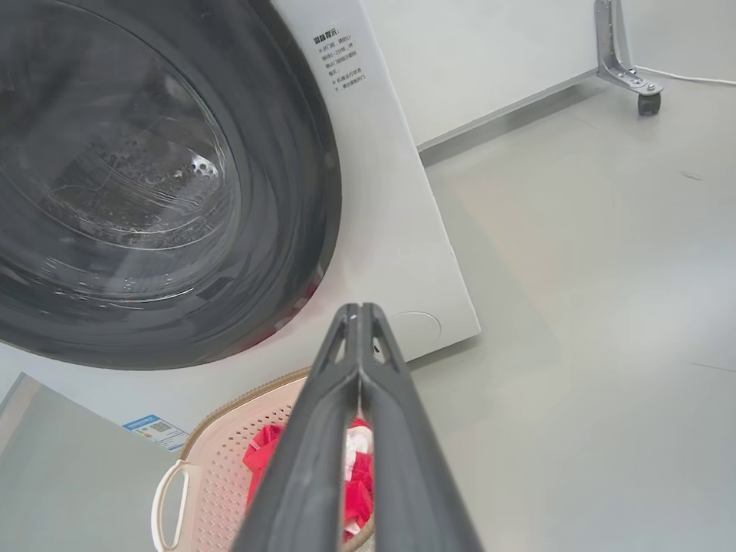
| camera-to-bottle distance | can't see any bottle |
